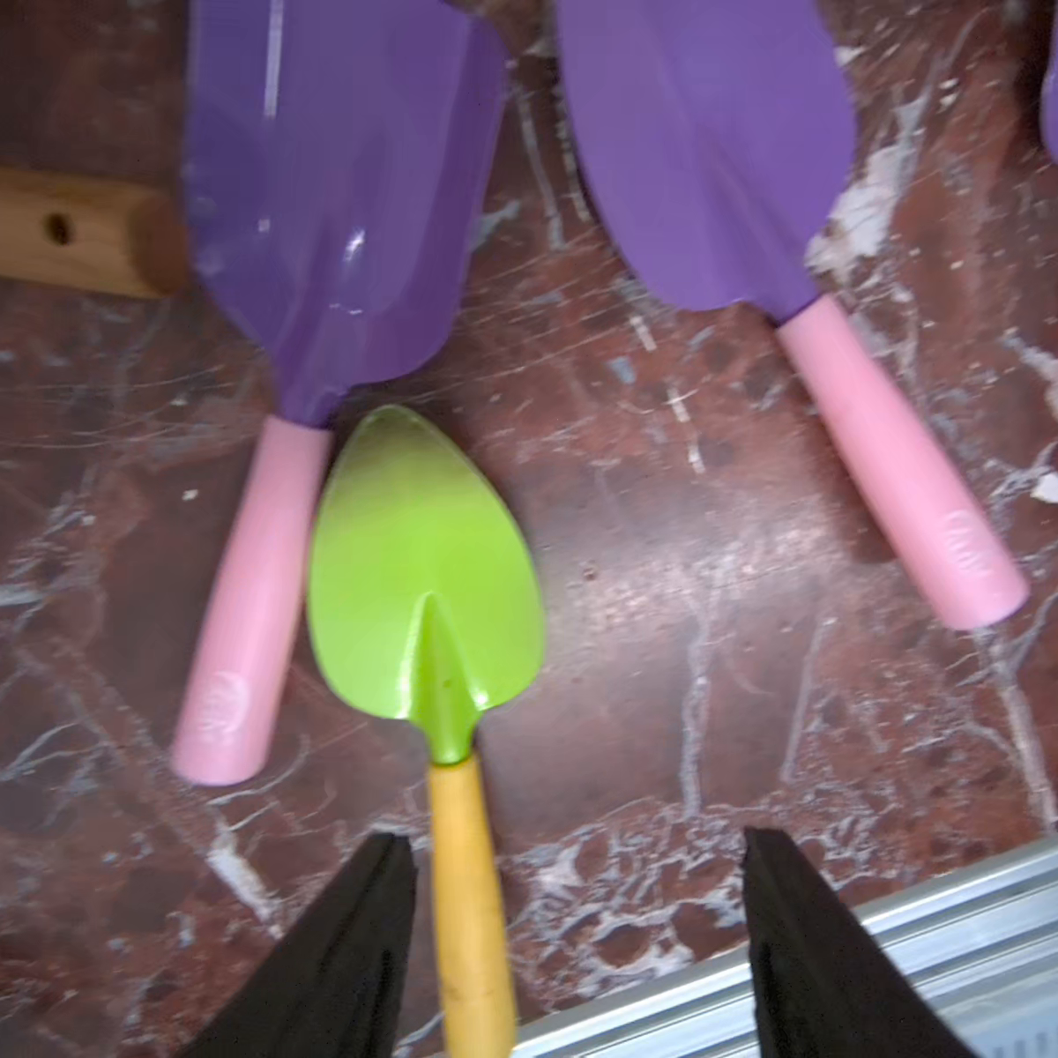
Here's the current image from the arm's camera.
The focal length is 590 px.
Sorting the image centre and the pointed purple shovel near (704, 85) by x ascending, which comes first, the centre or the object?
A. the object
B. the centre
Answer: B.
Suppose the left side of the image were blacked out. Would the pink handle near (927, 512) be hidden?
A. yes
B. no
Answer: B.
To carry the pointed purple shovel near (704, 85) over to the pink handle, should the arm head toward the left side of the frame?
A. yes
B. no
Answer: B.
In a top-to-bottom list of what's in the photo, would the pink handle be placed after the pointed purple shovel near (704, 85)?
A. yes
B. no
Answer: A.
